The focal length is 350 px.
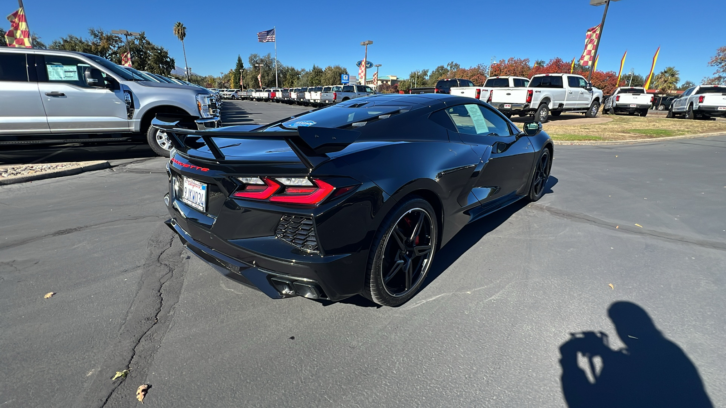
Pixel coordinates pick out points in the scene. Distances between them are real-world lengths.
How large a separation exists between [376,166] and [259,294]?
1.40 metres

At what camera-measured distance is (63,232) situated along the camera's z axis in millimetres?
3828

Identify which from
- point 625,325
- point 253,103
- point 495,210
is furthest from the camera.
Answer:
point 253,103

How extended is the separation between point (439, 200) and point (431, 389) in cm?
134

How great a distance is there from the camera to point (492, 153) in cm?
346

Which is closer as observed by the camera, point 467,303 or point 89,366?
point 89,366

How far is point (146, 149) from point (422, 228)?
917cm

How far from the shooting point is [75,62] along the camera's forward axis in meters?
6.96

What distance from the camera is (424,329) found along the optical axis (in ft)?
7.72

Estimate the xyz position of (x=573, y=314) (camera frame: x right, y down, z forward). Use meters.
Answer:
(1.48, 0.78, 2.49)

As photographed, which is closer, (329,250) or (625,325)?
(329,250)

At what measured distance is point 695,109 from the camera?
1864cm

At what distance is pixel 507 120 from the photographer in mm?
4160

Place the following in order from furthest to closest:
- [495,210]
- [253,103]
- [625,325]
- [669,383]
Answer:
[253,103]
[495,210]
[625,325]
[669,383]

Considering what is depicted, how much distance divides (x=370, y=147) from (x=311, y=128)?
0.56 metres

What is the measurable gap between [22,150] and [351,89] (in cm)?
2363

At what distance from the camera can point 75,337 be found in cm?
223

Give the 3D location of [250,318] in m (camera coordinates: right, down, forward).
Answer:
(-0.78, 0.79, 2.45)

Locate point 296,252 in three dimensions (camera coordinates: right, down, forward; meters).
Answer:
(-0.37, 0.27, 1.98)

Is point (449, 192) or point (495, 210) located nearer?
point (449, 192)

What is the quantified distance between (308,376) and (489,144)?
264 cm

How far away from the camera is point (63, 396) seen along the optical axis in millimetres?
1809

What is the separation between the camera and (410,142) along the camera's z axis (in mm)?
2609
